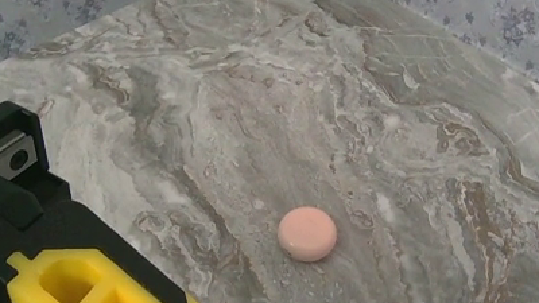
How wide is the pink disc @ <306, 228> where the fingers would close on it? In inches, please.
I'd estimate 1.9 in.

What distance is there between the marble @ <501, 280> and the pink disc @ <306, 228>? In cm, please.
Roughly 16.5 cm.

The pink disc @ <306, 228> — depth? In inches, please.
Close to 17.4 in.

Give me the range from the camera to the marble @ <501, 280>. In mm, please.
It's about 429 mm away.

